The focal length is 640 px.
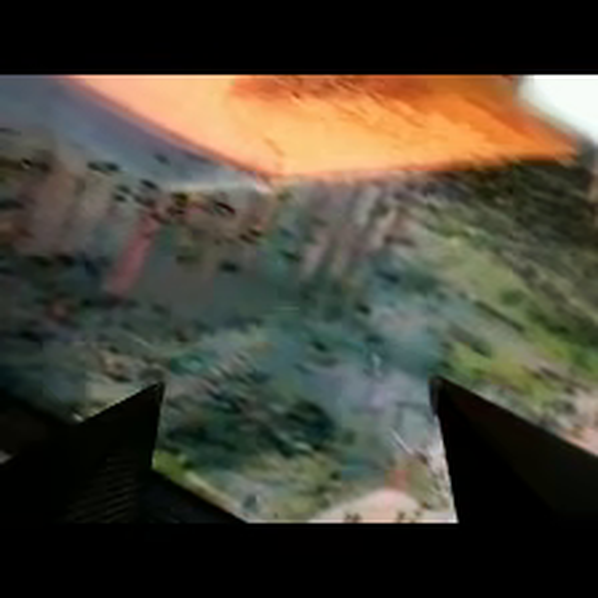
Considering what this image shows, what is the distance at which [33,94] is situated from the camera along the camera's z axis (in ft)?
1.015
